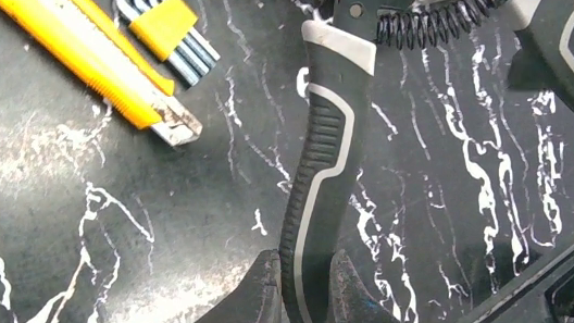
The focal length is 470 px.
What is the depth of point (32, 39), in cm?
21.3
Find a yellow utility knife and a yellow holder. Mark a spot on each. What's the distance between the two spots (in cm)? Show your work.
Yellow utility knife: at (66, 38), depth: about 20.9 cm
Yellow holder: at (170, 33), depth: about 24.4 cm
Difference in the image plane: about 3.9 cm
Depth difference = 24.4 - 20.9 = 3.5 cm
Distance = sqrt(difference in the image plane^2 + depth difference^2) = sqrt(3.9^2 + 3.5^2) = 5.2 cm
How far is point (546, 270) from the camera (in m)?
0.455
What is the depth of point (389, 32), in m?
0.137
